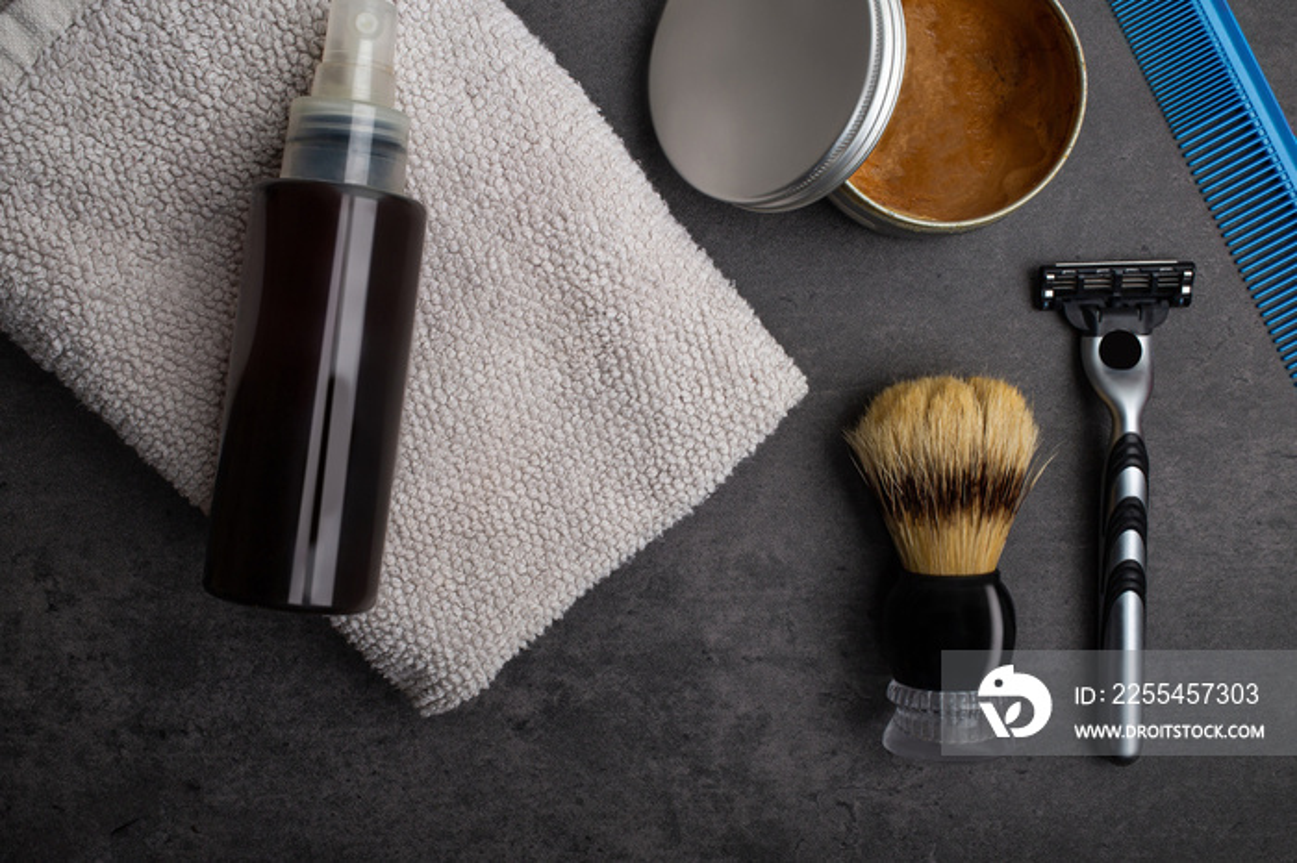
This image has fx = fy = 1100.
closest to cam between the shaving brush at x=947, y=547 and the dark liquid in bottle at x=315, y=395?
The dark liquid in bottle.

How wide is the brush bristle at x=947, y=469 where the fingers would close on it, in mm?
53 millimeters.

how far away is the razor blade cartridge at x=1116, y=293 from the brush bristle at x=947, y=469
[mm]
76 millimeters.

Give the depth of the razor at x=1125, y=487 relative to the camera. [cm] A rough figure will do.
31 centimeters.

